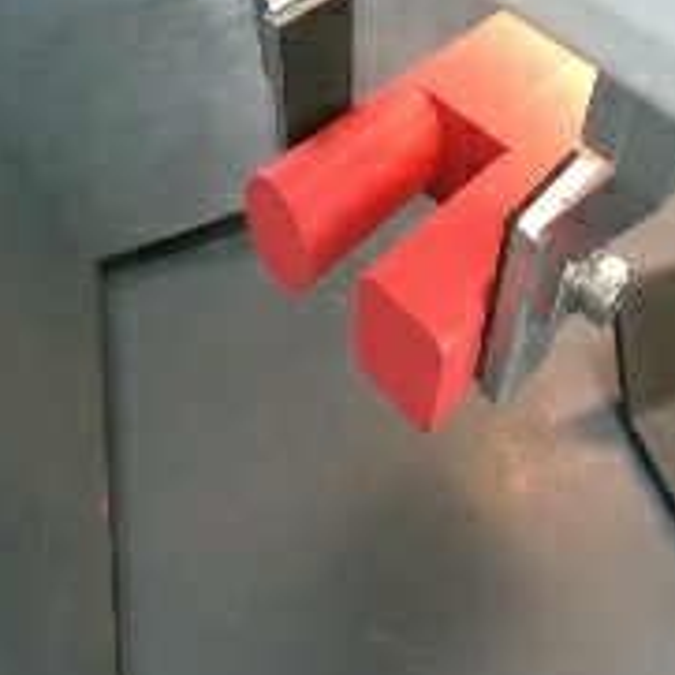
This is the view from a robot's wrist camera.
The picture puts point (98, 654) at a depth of 0.19 meters.
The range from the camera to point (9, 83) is 0.28 meters.
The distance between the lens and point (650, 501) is 0.22 meters.
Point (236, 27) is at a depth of 0.30 meters.
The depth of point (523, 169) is 0.15 meters.
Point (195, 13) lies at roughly 0.29 meters from the camera.
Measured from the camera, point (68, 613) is 0.19 meters away.
